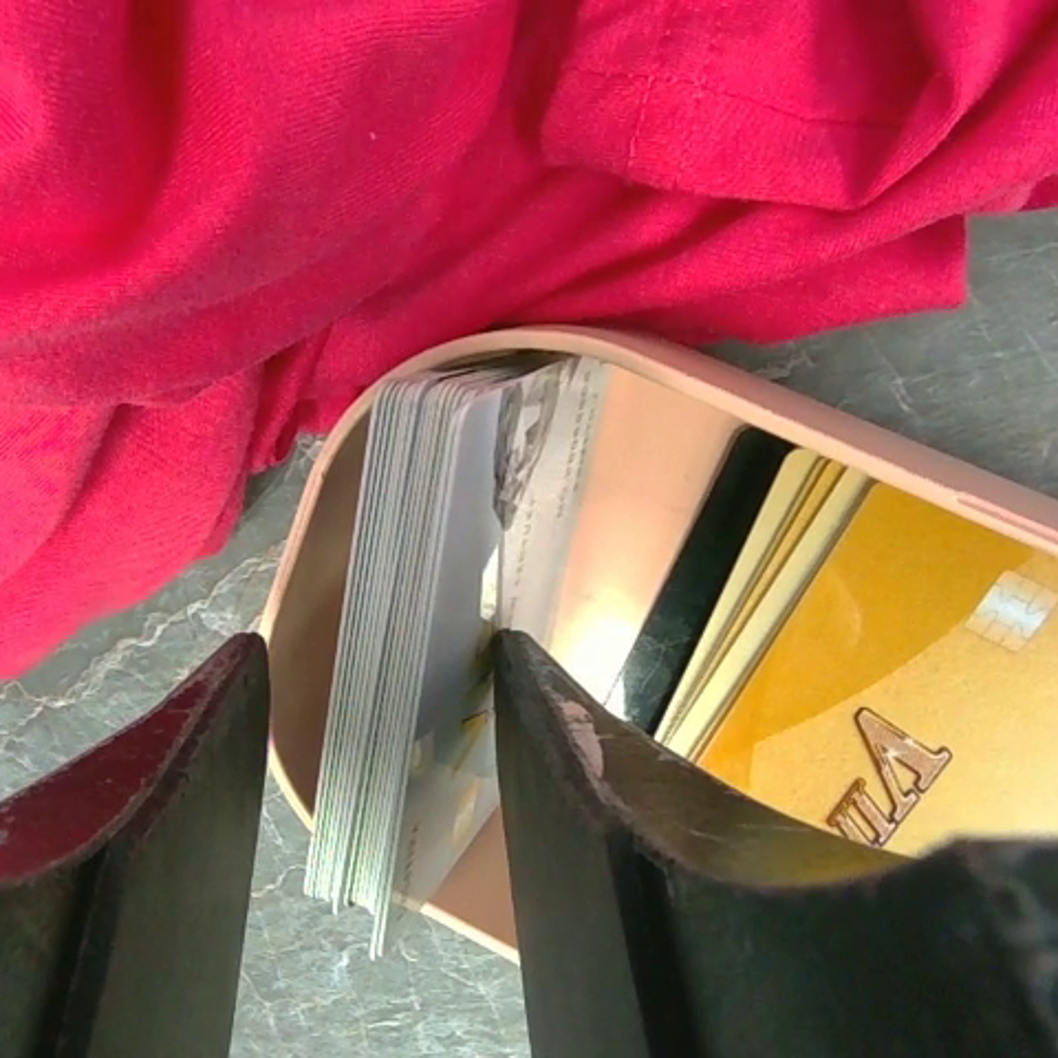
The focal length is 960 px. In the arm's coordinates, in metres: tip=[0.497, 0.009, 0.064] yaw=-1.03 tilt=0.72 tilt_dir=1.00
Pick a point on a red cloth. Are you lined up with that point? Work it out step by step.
Red cloth: at (150, 210)
Where the gripper would land, going straight down: (377, 651)
Offset right in the image ≈ -0.010 m
Offset up in the image ≈ 0.062 m
Image right, in the arm's axes = (cos(yaw), sin(yaw)) = (cos(-1.03), sin(-1.03)) = (0.515, -0.857)
Image up, in the arm's axes = (-sin(yaw), cos(yaw)) = (0.857, 0.515)
Move = offset right × image right + offset up × image up = -0.010 × (0.515, -0.857) + 0.062 × (0.857, 0.515) = (0.048, 0.041) m
Target = tip + move = (0.497, 0.009) + (0.048, 0.041) = (0.545, 0.050) m
Distance to move = √(0.048² + 0.041²) = 0.063 m
Lined up (within 0.02 m)? 0.063 ≥ 0.02, so no
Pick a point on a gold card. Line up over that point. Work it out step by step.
Gold card: at (935, 715)
Where the gripper would land, going straight down: (377, 651)
Offset right in the image ≈ 0.084 m
Offset up in the image ≈ -0.010 m
Image right, in the arm's axes = (cos(yaw), sin(yaw)) = (cos(-1.03), sin(-1.03)) = (0.515, -0.857)
Image up, in the arm's axes = (-sin(yaw), cos(yaw)) = (0.857, 0.515)
Move = offset right × image right + offset up × image up = 0.084 × (0.515, -0.857) + (-0.010) × (0.857, 0.515) = (0.035, -0.077) m
Target = tip + move = (0.497, 0.009) + (0.035, -0.077) = (0.532, -0.068) m
Distance to move = √(0.035² + (-0.077)²) = 0.085 m
Already lined up (within 0.02 m)? 0.085 ≥ 0.02, so no
